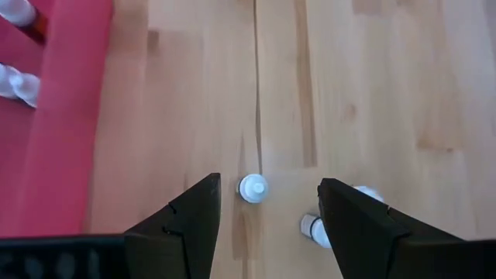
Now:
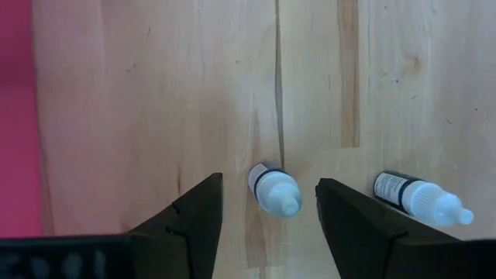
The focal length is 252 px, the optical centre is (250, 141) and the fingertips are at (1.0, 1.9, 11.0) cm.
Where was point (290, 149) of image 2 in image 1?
[266, 167]
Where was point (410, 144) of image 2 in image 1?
[354, 165]
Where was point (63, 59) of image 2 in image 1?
[117, 101]
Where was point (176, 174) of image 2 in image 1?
[183, 181]
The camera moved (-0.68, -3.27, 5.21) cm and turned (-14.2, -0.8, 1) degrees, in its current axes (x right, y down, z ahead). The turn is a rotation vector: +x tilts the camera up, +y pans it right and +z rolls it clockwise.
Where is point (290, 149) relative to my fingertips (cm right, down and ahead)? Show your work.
Match in image 1: (266, 167)
Lens distortion: small
Without the rotation = (266, 167) rotated by (14.2, 0.8, -1) degrees = (270, 104)
Shift in y = 104 − 149 = -45 px
Pixels from centre = 104 − 141 = -37 px
Depth = (focal length × move down − pixels from centre × move ahead) ÷ shift = (252 × (-3.27) − (-37) × 5.21) ÷ (-45) = (-824.04 − (-192.77)) ÷ (-45) = -631.27 ÷ (-45) = 14.0 cm
Right of the camera = (x − centre x) × depth ÷ focal length = (290 − 250) × 14.0 ÷ 252 = 2.2 cm
Down from the camera = (y − centre y) × depth ÷ focal length = (149 − 141) × 14.0 ÷ 252 = 0.4 cm
From the fingertips = (right, down, depth) − fingertips = (2.2, 0.4, 14.0) − (1.0, 1.9, 11.0) = (1.2, -1.5, 3.0) cm
Is that point where the fingertips would close? no
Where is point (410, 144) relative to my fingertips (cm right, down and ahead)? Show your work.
Match in image 1: (354, 165)
Lens distortion: small
Without the rotation = (354, 165) rotated by (14.2, 0.8, -1) degrees = (359, 100)
Shift in x = 359 − 410 = -51 px
Pixels from centre = 359 − 250 = 109 px
Depth = (focal length × move right − pixels from centre × move ahead) ÷ shift = (252 × (-0.68) − 109 × 5.21) ÷ (-51) = (-171.36 − 567.89) ÷ (-51) = -739.25 ÷ (-51) = 14.5 cm
Right of the camera = (x − centre x) × depth ÷ focal length = (410 − 250) × 14.5 ÷ 252 = 9.2 cm
Down from the camera = (y − centre y) × depth ÷ focal length = (144 − 141) × 14.5 ÷ 252 = 0.2 cm
From the fingertips = (right, down, depth) − fingertips = (9.2, 0.2, 14.5) − (1.0, 1.9, 11.0) = (8.2, -1.7, 3.5) cm
Is that point where the fingertips would close? no
